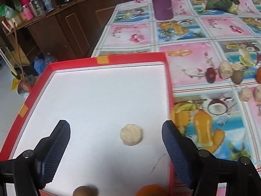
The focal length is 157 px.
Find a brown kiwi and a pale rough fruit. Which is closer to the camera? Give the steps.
Brown kiwi: pixel (85, 194), depth ≈ 14.3 cm
Pale rough fruit: pixel (130, 135), depth ≈ 19.2 cm
Depths: 14.3 < 19.2
Answer: brown kiwi
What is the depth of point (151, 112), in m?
0.227
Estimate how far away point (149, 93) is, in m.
0.255
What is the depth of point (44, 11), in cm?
144.4
